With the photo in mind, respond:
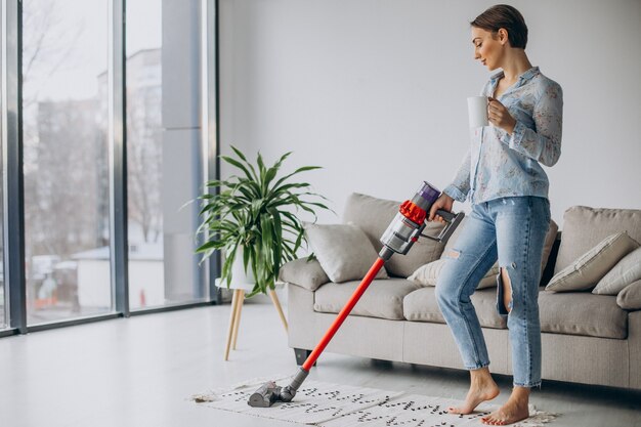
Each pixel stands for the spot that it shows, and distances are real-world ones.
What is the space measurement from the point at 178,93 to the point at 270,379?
313cm

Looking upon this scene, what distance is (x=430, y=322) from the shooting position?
316 centimetres

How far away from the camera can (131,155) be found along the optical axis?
534 cm

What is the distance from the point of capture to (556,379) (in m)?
2.87

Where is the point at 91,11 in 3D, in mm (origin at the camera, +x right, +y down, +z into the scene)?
(-1502, -1324, 5023)

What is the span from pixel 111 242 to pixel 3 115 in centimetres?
113

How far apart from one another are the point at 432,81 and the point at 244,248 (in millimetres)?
2306

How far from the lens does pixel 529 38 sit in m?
5.06

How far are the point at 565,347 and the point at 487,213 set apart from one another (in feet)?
2.38

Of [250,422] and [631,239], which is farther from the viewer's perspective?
[631,239]

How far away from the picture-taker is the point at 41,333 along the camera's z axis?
4.55 meters

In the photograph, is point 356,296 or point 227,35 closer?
point 356,296

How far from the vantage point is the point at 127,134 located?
17.3 feet

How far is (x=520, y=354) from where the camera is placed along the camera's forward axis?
245 cm

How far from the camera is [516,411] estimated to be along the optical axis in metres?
2.48

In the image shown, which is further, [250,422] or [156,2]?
[156,2]

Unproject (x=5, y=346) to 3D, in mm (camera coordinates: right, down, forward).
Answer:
(-1668, 705, 4055)

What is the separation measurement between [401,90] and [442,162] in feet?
2.00

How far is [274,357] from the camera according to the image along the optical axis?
373 centimetres

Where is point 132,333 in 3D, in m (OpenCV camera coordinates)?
(-1.10, 0.70, 4.50)

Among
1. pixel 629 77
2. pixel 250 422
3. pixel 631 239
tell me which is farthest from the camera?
pixel 629 77

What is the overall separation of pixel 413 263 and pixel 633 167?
1843mm

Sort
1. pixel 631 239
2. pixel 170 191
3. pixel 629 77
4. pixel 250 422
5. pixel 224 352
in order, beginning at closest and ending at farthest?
pixel 250 422
pixel 631 239
pixel 224 352
pixel 629 77
pixel 170 191
